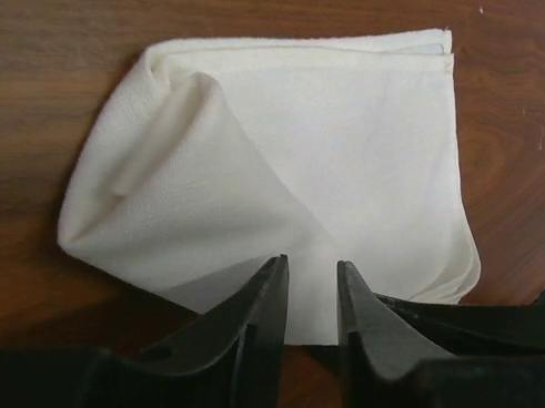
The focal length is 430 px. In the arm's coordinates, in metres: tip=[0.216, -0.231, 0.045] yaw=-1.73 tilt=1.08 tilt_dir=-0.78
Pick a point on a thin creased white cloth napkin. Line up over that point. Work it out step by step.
Thin creased white cloth napkin: pixel (235, 153)
Spot straight below the gripper: (255, 258)
Gap right in the image ≈ -0.009 m
Gap up in the image ≈ 0.040 m
Image right, in the arm's axes = (cos(yaw), sin(yaw)) = (cos(-1.73), sin(-1.73)) = (-0.159, -0.987)
Image up, in the arm's axes = (-sin(yaw), cos(yaw)) = (0.987, -0.159)
Move = gap right × image right + gap up × image up = -0.009 × (-0.159, -0.987) + 0.040 × (0.987, -0.159) = (0.041, 0.003) m
Target = tip + move = (0.216, -0.231) + (0.041, 0.003) = (0.257, -0.228) m
Distance to move = √(0.041² + 0.003²) = 0.041 m
Lined up before the move (within 0.02 m)? 0.041 ≥ 0.02, so no
